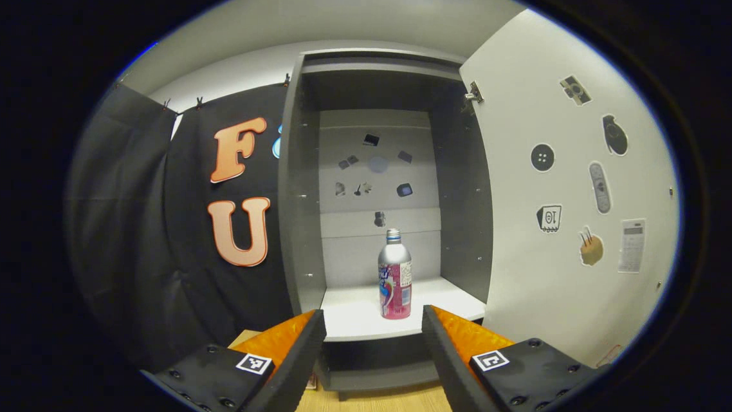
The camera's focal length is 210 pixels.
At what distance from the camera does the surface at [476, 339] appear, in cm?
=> ~8.0 cm
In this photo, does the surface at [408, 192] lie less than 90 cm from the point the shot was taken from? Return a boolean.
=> True
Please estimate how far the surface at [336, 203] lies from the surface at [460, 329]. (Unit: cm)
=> ~53.5 cm
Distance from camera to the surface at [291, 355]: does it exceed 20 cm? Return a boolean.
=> False
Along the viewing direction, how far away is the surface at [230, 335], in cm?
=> ~69.3 cm
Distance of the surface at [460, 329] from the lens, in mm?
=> ~94 mm
